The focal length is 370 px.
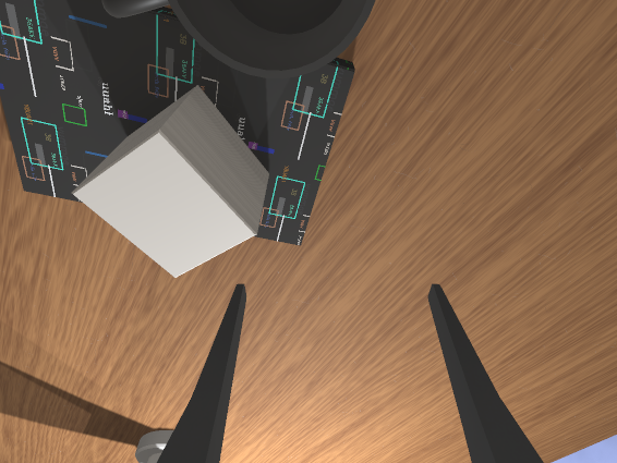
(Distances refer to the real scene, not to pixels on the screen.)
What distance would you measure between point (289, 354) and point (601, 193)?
0.31m

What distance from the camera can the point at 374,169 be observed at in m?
0.26

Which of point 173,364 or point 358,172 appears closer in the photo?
point 358,172

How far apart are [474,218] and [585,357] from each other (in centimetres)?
25.5

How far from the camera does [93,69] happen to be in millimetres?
202

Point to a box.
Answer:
(180, 185)

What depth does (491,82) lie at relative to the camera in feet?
0.72

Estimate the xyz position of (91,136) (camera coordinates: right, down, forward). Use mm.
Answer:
(-130, -57, 226)

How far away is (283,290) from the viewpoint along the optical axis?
1.088 feet

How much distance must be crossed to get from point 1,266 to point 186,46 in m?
0.26

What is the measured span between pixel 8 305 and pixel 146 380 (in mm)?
157

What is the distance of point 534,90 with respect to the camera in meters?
0.22

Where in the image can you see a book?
(131, 76)

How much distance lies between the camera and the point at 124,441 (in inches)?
20.42

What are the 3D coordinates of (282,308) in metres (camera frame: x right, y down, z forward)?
(-0.023, 0.073, 0.347)

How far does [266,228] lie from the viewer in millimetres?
266

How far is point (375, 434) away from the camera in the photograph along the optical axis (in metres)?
0.50
